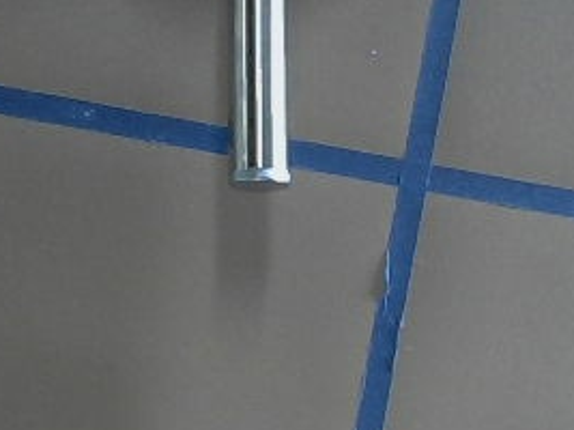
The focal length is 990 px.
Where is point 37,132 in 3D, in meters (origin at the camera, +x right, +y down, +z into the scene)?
(-0.087, -0.029, 0.352)

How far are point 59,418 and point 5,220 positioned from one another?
0.07m

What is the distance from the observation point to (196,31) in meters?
0.36

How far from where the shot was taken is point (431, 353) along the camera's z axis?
0.35 metres

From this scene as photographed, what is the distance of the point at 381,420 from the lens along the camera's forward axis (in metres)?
0.35

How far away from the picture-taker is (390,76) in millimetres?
357

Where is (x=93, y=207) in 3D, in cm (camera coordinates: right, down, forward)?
(-6.8, -0.3, 35.2)

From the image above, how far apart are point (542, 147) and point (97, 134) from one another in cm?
15.9

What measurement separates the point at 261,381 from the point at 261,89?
109 mm

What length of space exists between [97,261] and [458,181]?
0.13m

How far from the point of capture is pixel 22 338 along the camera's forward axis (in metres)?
0.35

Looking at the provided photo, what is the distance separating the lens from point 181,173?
35.3cm

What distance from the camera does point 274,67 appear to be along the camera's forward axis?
11.91 inches

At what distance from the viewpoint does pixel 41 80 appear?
0.35 metres

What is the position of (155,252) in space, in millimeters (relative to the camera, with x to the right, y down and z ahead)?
(-46, 13, 352)

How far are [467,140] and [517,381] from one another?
8.9 cm

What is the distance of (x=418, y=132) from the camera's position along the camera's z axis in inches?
14.04

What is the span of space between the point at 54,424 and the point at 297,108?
0.460 feet
